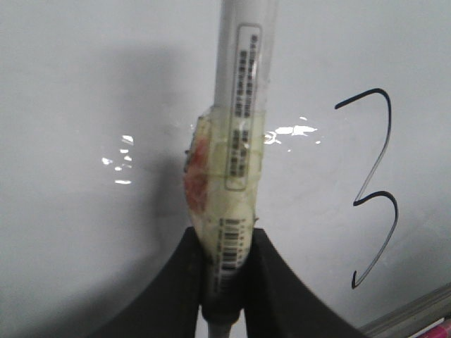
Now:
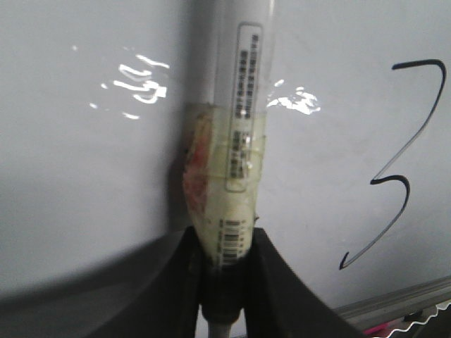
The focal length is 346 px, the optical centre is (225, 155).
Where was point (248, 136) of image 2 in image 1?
moved
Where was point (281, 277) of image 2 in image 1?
on the gripper
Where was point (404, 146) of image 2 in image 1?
[374, 165]
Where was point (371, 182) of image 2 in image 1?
[354, 204]
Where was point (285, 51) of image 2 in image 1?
hidden
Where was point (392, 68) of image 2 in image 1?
[336, 108]
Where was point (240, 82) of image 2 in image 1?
moved
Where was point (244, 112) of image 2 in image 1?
moved
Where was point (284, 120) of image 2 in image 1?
hidden
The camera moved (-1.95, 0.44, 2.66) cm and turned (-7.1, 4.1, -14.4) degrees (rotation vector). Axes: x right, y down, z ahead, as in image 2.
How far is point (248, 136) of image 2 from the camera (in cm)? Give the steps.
In image 1: it moved, so can't triangulate
Depth ≈ 8.8 cm
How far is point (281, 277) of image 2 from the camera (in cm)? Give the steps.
In image 1: it moves with the camera, so can't triangulate
Depth ≈ 8.3 cm
